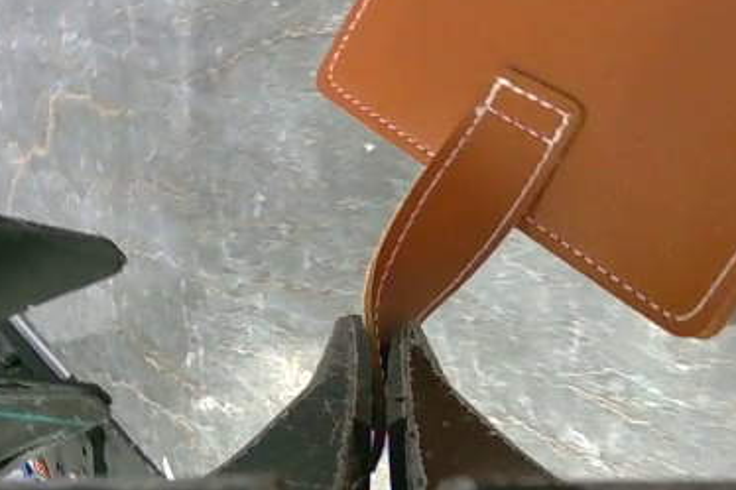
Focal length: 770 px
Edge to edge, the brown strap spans 0.8 inches.
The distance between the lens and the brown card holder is 5.8 inches.
